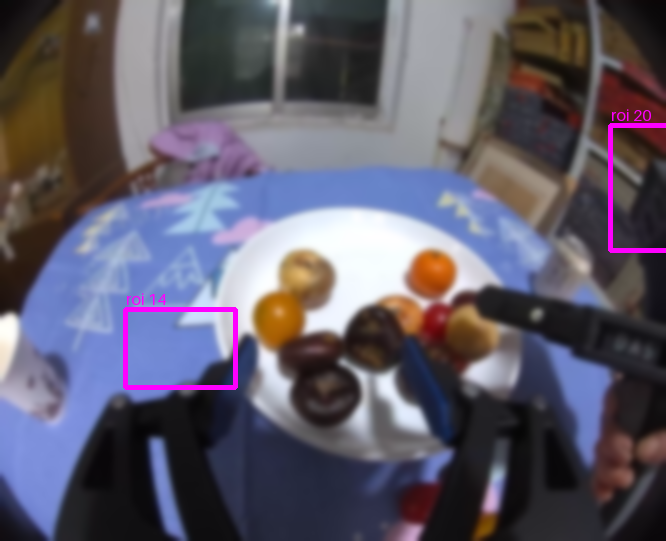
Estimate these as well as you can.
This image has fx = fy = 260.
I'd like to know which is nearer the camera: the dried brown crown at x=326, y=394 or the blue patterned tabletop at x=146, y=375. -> The dried brown crown, by the look of it.
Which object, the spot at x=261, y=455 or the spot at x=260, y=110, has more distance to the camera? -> The spot at x=260, y=110 is deeper.
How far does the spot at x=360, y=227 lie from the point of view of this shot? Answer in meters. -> 0.286 m from the camera.
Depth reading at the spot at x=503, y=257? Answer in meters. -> Roughly 0.316 m from the viewpoint.
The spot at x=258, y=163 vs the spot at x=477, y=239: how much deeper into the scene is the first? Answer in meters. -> Depth difference is 0.354 m.
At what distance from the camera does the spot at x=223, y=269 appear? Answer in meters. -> Somewhere near 0.250 m.
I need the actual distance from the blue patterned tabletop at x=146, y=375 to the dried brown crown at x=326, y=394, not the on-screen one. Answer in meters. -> 0.148 m or so.
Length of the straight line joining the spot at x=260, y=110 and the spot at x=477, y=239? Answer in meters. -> 1.209 m or so.
